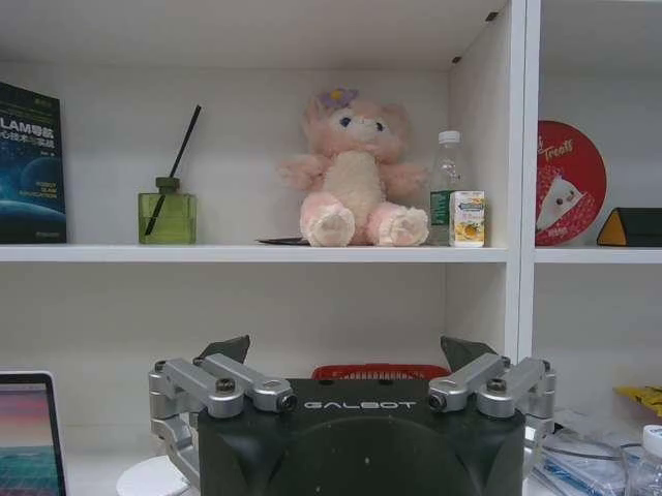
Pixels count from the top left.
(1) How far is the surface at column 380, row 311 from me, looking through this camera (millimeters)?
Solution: 766 millimeters
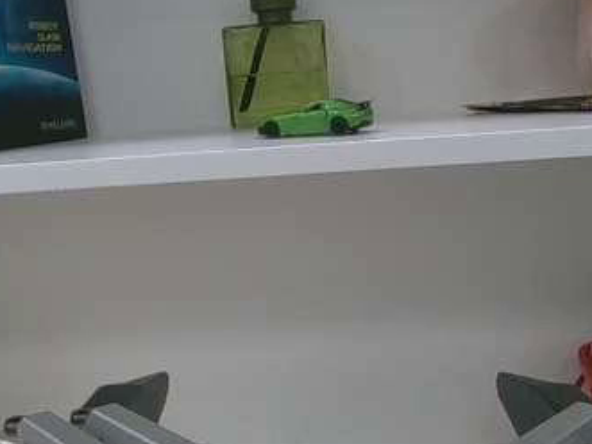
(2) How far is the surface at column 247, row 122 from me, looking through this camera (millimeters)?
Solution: 614 millimeters
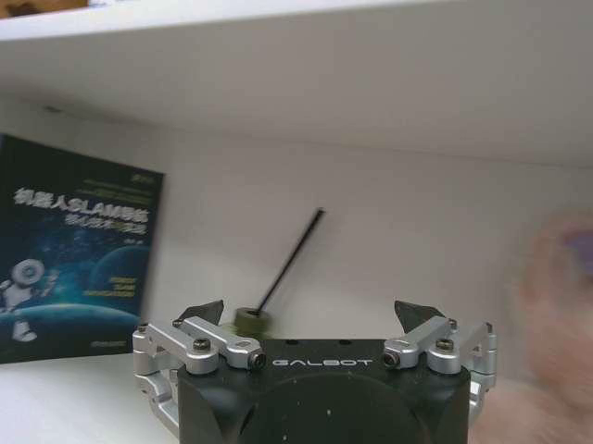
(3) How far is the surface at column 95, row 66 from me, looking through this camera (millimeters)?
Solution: 303 millimeters
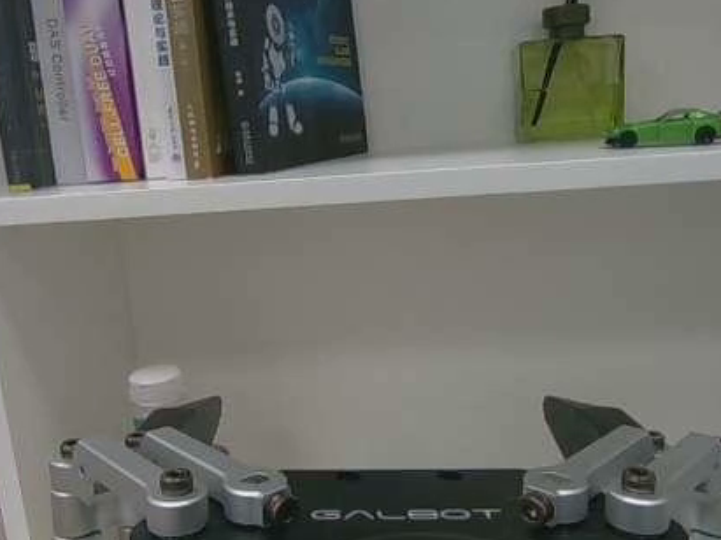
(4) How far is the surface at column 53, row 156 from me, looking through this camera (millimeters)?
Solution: 521 millimeters
